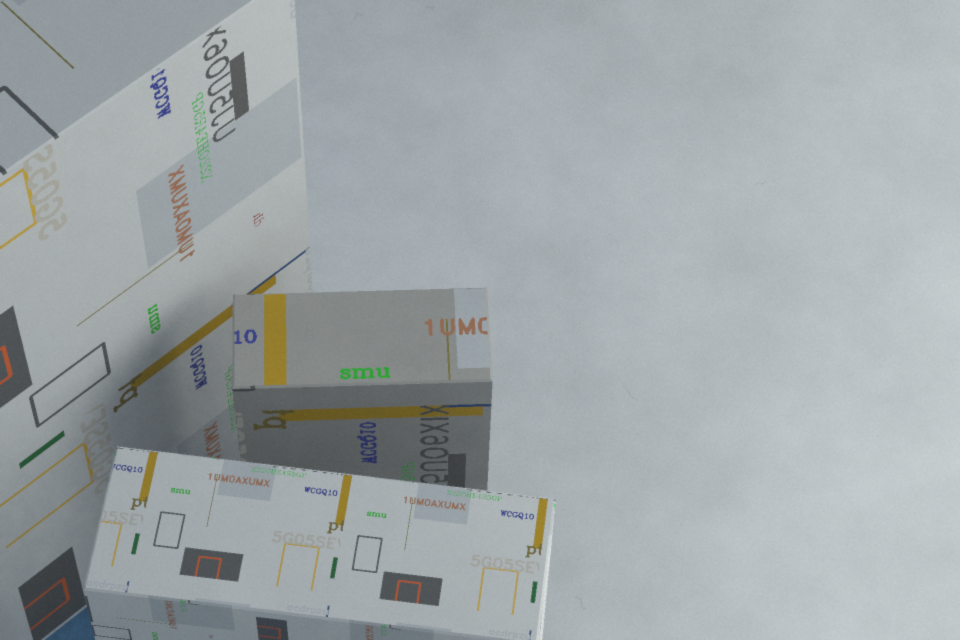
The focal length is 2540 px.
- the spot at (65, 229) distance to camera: 88.0 centimeters
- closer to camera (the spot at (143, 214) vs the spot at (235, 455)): the spot at (143, 214)
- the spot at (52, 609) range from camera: 106.4 centimeters
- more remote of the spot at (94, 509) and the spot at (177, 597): the spot at (94, 509)
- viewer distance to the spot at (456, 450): 98.8 centimeters
